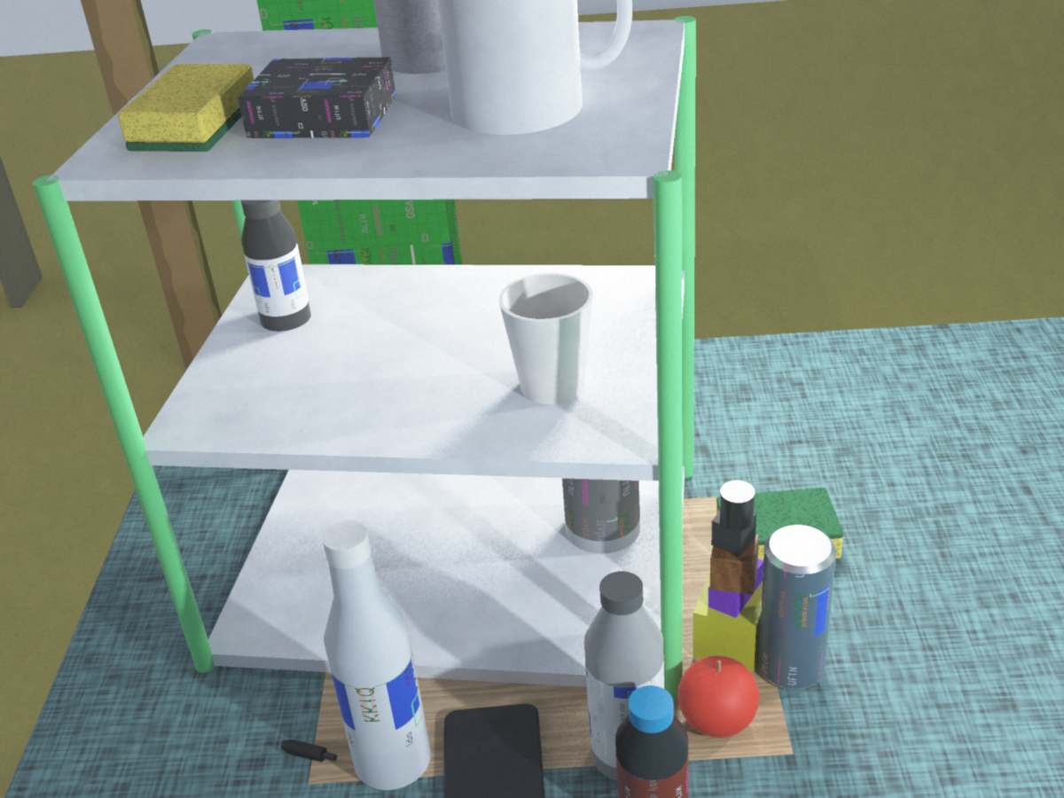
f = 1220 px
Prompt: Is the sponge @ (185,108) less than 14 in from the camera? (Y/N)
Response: N.

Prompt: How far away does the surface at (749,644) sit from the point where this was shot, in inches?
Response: Around 38.4 in.

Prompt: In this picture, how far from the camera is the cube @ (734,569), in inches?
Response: Around 37.4 in.

